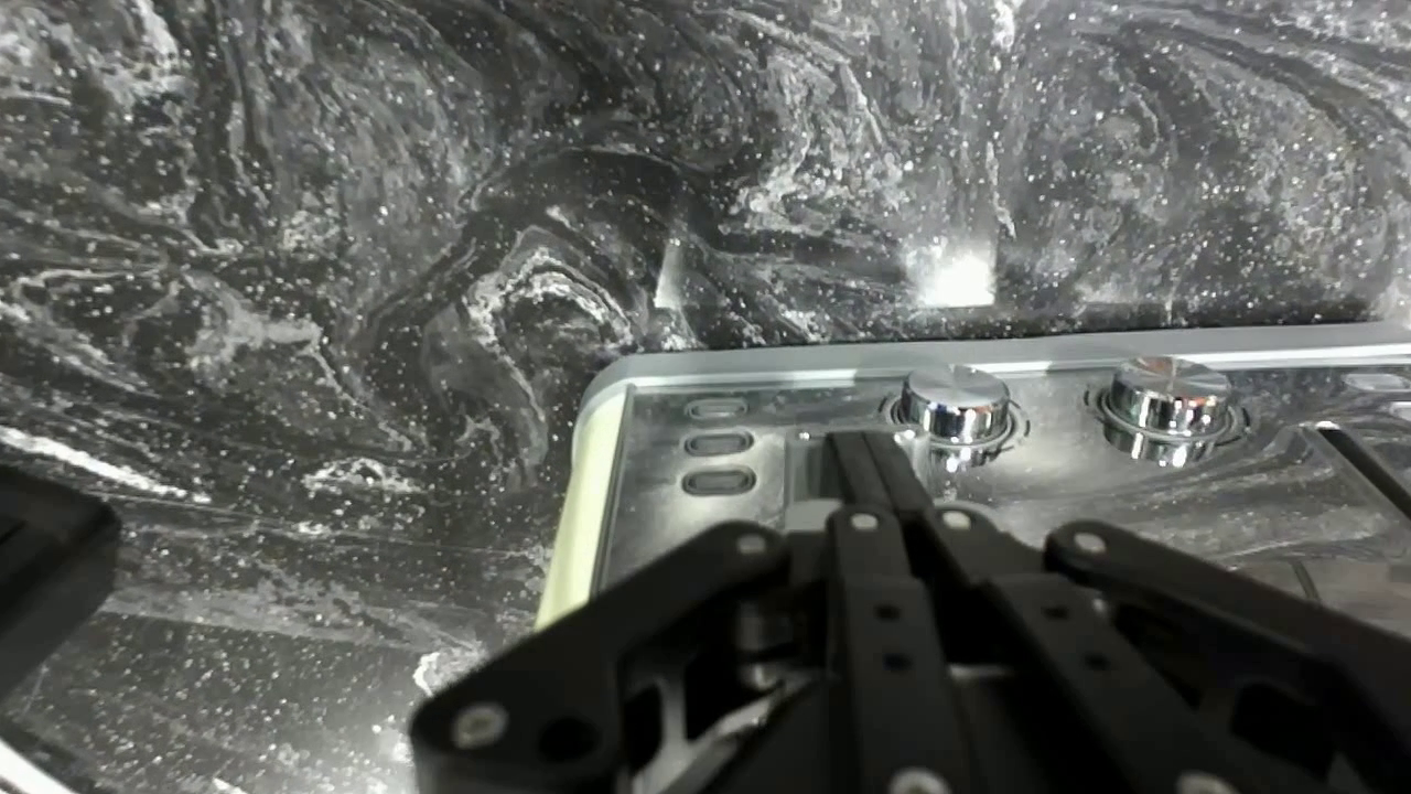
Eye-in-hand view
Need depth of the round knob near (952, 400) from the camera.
About 21.0 centimeters from the camera.
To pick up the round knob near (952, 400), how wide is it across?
2.7 centimeters or so.
